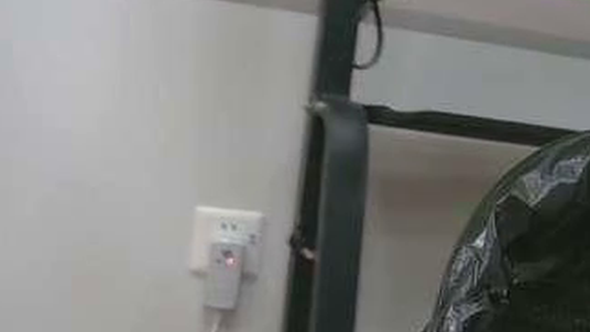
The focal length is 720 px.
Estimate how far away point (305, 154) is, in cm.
81.0
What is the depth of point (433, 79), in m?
0.967
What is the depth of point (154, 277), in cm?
91.3
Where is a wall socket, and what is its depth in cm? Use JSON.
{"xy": [217, 224], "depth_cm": 91.5}
